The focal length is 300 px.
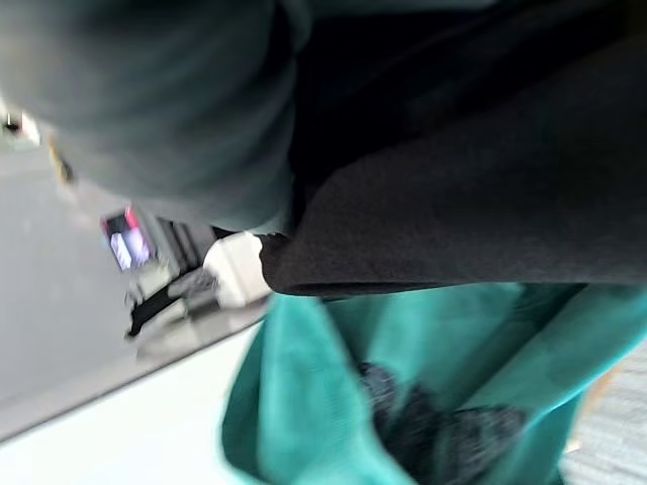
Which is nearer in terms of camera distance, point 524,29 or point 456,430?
point 524,29

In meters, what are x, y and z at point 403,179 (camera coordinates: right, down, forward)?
(0.027, -0.023, 0.092)

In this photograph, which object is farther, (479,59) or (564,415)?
(564,415)

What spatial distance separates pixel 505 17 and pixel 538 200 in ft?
0.16

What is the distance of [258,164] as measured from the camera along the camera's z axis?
0.262 feet

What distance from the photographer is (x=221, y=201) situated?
84mm

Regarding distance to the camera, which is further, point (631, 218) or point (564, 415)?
point (564, 415)

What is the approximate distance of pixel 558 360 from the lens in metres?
0.13

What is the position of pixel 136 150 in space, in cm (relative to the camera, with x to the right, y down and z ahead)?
(-3.8, -2.2, 6.5)

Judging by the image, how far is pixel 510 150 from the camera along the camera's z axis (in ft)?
0.27

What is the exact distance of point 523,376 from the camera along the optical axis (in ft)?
0.44

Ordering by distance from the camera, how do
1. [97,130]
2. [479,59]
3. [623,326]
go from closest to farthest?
1. [97,130]
2. [479,59]
3. [623,326]

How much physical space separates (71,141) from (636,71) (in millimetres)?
126

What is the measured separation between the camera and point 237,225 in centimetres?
9.2

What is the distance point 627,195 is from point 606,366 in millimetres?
95

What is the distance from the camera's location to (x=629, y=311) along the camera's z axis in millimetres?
125

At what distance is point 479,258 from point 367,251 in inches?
1.27

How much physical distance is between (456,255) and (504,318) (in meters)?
0.08

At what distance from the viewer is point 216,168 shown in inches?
2.95

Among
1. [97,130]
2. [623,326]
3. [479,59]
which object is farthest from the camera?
[623,326]

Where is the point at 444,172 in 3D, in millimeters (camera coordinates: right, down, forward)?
(37, -24, 88)

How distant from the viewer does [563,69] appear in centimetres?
7.8

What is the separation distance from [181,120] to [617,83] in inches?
3.87
